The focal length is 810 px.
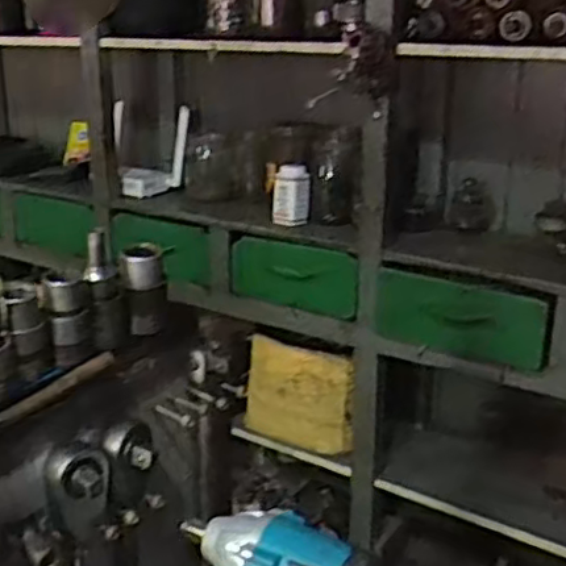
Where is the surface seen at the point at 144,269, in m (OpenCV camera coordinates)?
(-0.099, -0.010, 0.569)

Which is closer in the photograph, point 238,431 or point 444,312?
point 444,312

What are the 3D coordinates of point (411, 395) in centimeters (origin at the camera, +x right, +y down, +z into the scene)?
(26.3, 23.1, 167.9)

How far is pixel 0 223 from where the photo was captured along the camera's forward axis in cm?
190.2

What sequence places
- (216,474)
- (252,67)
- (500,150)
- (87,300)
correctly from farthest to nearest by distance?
(252,67)
(500,150)
(216,474)
(87,300)

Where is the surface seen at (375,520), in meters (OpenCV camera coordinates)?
(0.176, 0.452, 1.553)

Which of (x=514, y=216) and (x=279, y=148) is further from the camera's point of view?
(x=279, y=148)

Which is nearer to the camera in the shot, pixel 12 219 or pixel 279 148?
pixel 279 148

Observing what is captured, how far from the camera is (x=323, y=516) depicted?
1.740 metres

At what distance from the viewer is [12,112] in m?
2.218

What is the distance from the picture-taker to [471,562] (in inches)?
60.94

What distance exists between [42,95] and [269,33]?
3.048 feet

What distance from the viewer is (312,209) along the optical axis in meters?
1.521

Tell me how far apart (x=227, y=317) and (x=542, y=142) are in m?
0.688

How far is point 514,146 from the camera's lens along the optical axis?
1.450 m

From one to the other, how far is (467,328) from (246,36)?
636mm

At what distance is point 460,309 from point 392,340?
0.537ft

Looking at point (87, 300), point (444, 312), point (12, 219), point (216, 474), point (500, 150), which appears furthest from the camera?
point (12, 219)

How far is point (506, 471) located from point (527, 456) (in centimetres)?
5.1

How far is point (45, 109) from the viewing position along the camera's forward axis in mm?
2109

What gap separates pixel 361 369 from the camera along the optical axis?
1.461m

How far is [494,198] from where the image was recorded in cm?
148.9

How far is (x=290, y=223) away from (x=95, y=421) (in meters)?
0.969
